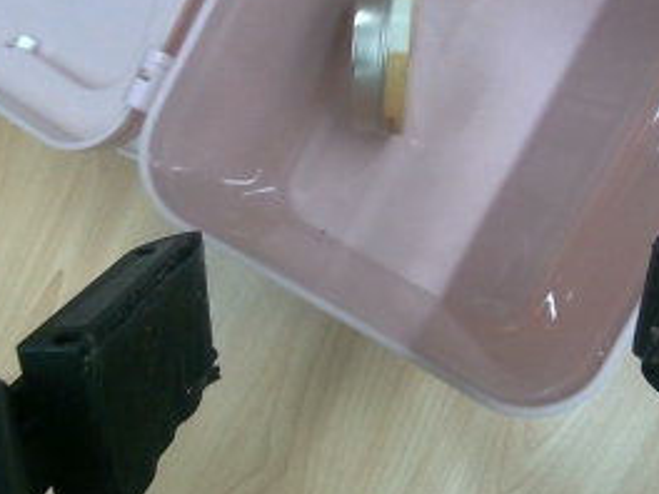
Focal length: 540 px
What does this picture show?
A robot gripper's black fingers are held over a pale pink plastic box on a light wood surface, with a round silver and yellowish object inside the box.
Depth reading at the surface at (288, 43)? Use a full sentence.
The surface at (288, 43) appears at a camera distance of 8.7 in.
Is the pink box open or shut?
The pink box is open.
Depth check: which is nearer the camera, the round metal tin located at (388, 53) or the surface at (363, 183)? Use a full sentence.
Between the round metal tin located at (388, 53) and the surface at (363, 183), the one more in the foreground is the round metal tin located at (388, 53).
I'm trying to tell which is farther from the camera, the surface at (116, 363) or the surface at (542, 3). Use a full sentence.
Checking the surface at (116, 363) against the surface at (542, 3), the farther from the camera turns out to be the surface at (542, 3).
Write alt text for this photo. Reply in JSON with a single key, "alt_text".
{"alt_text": "Wrist-camera view of a pink plastic box on a wooden surface, with a round metallic object inside and black gripper fingers at the edges"}
